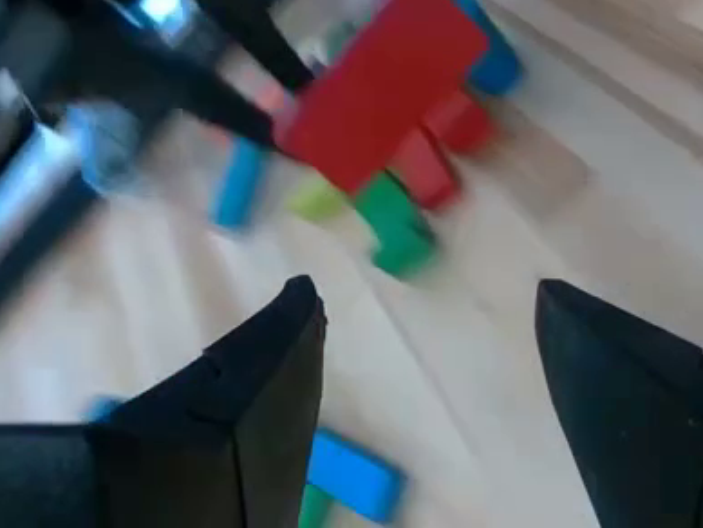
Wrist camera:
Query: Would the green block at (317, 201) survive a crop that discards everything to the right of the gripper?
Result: Yes
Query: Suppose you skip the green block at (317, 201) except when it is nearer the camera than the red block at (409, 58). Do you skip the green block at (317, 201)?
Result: Yes
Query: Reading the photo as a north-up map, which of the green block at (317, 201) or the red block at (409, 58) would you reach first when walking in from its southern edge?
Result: The green block
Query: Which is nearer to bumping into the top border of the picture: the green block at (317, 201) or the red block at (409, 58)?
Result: The red block
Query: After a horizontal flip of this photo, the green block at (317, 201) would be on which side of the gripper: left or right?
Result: Right
